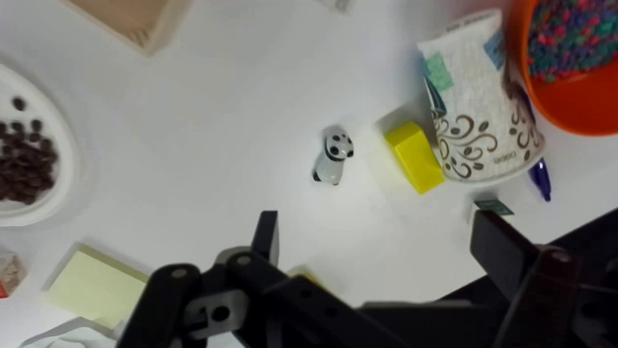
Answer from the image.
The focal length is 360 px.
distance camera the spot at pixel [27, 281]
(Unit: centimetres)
37.4 centimetres, roughly.
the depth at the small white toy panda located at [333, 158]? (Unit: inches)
That's 13.7 inches.
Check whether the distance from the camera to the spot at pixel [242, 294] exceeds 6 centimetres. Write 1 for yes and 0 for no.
1
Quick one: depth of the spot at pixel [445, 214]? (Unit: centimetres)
Estimated at 39.9 centimetres.
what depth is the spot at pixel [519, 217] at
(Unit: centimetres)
Its depth is about 41.3 centimetres.
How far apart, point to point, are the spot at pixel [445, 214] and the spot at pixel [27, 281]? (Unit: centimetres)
That's roughly 44.5 centimetres.
